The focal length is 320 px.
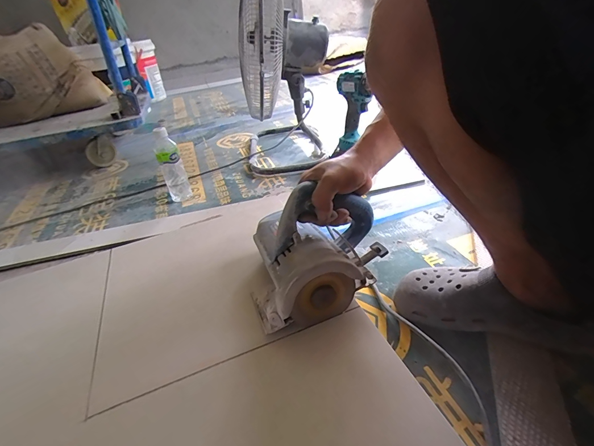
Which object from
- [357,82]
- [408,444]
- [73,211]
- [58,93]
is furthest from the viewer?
[58,93]

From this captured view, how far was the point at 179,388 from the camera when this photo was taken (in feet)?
1.29

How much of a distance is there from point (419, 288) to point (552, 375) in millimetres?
185

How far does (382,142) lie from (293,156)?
669 mm

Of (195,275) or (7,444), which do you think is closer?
(7,444)

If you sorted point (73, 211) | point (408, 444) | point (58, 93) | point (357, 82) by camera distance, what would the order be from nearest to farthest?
1. point (408, 444)
2. point (357, 82)
3. point (73, 211)
4. point (58, 93)

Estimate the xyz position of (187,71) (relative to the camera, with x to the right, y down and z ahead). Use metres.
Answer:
(-0.790, -1.097, 2.332)

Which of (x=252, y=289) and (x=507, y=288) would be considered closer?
(x=507, y=288)

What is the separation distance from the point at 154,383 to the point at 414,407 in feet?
1.01

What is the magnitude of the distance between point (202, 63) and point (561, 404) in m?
2.64

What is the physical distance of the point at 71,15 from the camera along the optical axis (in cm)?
166.0

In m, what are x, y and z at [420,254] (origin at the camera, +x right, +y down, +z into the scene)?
(0.240, 0.060, 0.624)

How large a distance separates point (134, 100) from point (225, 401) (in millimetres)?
1115

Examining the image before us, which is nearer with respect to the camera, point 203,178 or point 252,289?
point 252,289

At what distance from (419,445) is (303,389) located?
0.424 feet

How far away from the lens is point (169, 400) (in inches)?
15.06

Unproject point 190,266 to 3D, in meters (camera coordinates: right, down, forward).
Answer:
(-0.193, 0.078, 0.580)

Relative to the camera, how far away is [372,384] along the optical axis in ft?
1.21

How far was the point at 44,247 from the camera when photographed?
2.484ft

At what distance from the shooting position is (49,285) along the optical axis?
56.9 cm

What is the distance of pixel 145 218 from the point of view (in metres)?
0.85

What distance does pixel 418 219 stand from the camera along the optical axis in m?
0.72

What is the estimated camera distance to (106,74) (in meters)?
1.63
